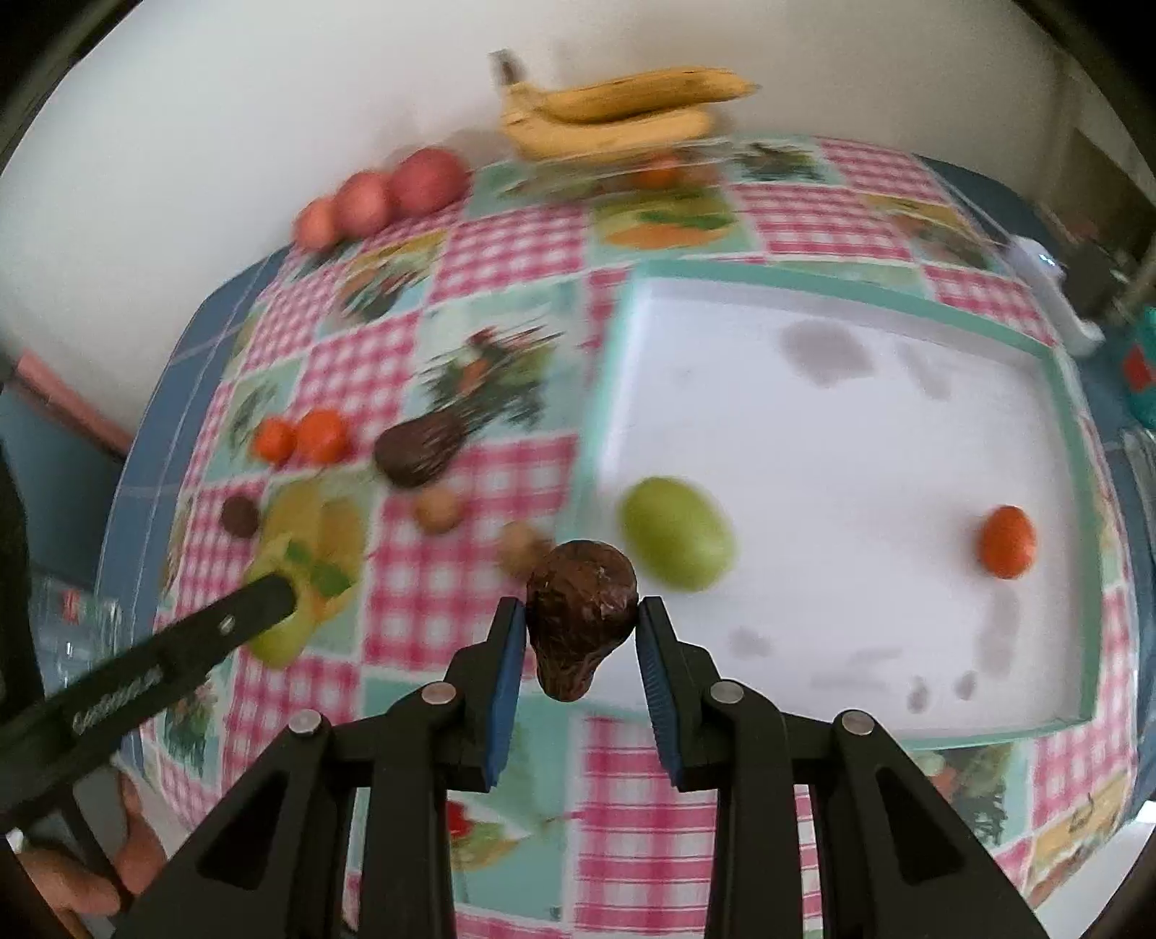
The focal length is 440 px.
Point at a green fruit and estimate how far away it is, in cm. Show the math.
Position in the image: (676, 533)
Endpoints: (625, 495), (727, 570)
Span in pixels = sqrt((727 - 625)^2 + (570 - 495)^2) = 127 px
Actual span: about 4.9 cm
Depth = focal length * actual span / span in pixels = 440 * 4.9 / 127 = 17.0 cm
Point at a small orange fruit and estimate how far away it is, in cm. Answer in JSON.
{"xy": [274, 438], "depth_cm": 26.2}
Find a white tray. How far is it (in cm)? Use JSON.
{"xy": [857, 425], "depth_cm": 19.3}
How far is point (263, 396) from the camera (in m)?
0.322
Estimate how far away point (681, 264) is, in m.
0.223
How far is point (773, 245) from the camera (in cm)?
24.5
